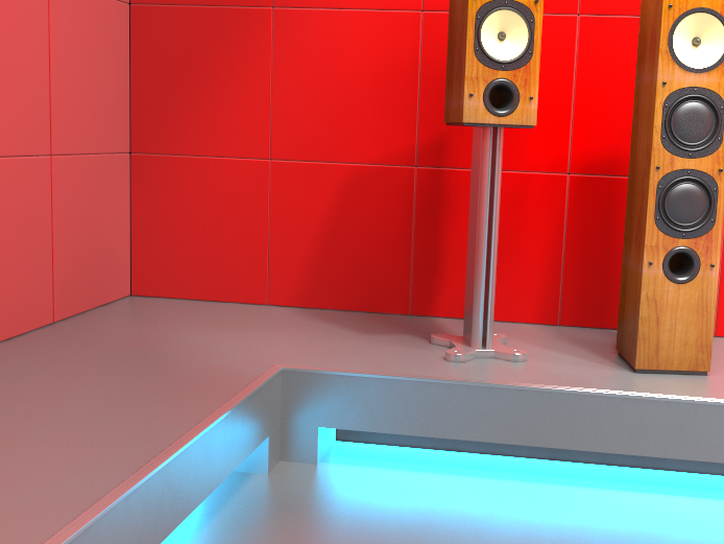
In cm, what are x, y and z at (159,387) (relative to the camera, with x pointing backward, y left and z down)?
(-219, 47, 27)

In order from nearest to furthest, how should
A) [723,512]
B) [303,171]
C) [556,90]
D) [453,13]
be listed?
[723,512], [453,13], [556,90], [303,171]

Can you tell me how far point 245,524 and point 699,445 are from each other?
1090 mm

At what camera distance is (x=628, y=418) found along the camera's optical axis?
7.31 ft

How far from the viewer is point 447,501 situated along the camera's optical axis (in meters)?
2.19

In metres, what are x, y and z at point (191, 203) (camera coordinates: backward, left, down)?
(-3.24, 0.58, -0.24)

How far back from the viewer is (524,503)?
2182mm

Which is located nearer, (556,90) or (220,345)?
(220,345)

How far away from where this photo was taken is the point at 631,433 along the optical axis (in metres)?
2.23

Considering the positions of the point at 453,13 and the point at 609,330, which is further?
the point at 609,330

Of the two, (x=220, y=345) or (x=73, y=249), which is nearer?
(x=220, y=345)

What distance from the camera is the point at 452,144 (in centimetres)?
301

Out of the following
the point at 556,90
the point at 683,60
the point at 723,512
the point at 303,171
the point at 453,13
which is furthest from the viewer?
the point at 303,171

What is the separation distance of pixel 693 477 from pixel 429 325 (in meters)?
0.96

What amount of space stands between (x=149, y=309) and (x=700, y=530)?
6.11ft

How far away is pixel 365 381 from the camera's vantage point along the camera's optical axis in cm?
236

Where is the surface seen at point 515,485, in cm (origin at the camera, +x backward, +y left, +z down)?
(-230, -39, 53)

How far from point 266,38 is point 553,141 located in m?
1.01

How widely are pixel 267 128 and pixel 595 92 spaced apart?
3.57ft

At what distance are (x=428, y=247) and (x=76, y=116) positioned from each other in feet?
3.85

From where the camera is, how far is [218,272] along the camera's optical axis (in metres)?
3.25

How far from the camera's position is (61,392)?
2.14 meters

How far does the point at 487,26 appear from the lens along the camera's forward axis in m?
2.40
